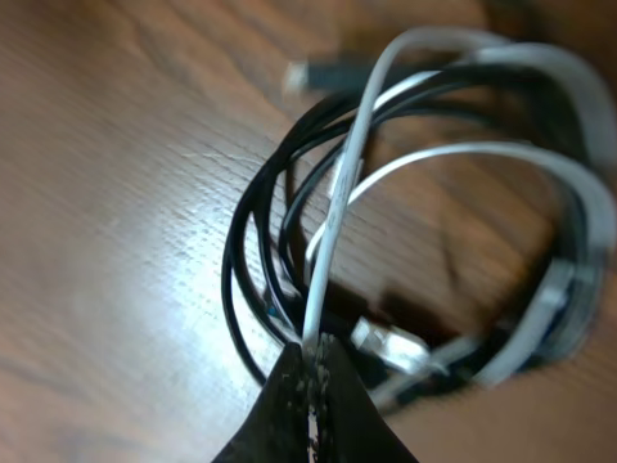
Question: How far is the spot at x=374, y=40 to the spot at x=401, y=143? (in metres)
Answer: 0.038 m

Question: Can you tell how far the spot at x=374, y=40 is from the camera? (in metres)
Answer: 0.151 m

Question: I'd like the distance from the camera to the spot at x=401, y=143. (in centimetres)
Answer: 16.0 cm

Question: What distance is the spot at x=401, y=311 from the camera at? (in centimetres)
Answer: 17.9 cm

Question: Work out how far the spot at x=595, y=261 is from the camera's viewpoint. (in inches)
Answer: 6.2 in

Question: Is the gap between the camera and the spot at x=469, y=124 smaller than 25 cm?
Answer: yes

